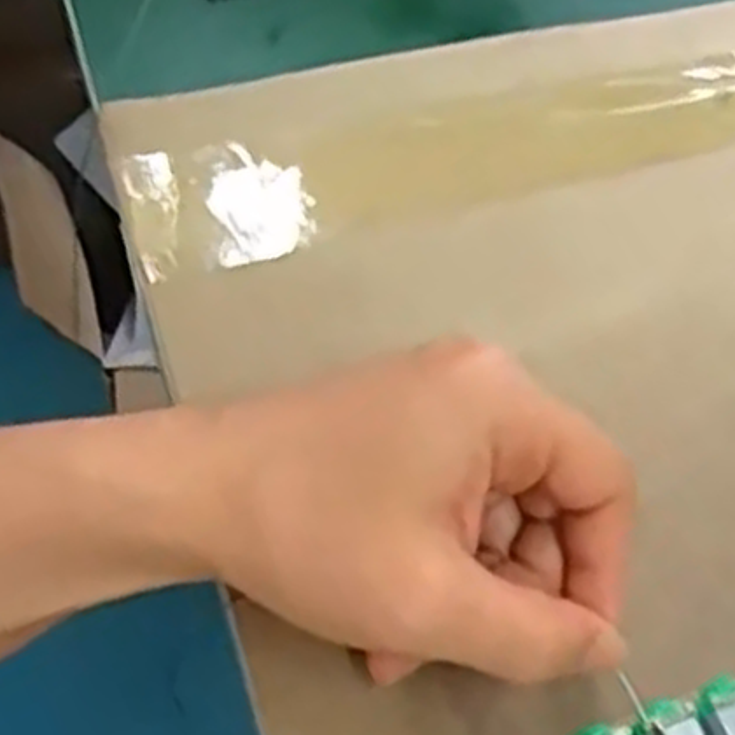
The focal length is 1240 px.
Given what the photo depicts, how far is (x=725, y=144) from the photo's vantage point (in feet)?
1.555

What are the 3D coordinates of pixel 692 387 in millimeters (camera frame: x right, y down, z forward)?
(109, 7, 414)

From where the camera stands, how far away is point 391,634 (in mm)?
305

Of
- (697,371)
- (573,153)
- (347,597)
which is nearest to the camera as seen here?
(347,597)

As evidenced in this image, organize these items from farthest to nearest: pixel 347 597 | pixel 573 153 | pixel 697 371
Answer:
pixel 573 153 → pixel 697 371 → pixel 347 597

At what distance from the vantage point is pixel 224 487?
31.8 centimetres

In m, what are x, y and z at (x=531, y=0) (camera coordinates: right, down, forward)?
(0.070, -0.157, 0.517)

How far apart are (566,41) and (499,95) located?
4.5 cm

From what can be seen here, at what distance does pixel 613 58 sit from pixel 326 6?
0.122m

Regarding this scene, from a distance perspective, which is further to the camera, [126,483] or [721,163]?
[721,163]

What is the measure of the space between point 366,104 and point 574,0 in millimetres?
112

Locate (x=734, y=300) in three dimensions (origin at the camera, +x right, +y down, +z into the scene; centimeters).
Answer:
(12.9, -2.4, 43.2)

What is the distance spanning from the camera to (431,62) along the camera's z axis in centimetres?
48.6

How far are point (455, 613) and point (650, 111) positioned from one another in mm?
254

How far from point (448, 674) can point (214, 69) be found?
0.254 m

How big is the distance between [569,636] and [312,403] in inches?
3.45

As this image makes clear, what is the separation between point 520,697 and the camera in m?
0.356

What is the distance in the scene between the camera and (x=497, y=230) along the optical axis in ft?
1.468

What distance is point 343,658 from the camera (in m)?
0.362

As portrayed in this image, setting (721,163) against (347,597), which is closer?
(347,597)

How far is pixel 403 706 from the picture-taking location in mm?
356

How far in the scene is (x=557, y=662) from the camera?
0.317 metres
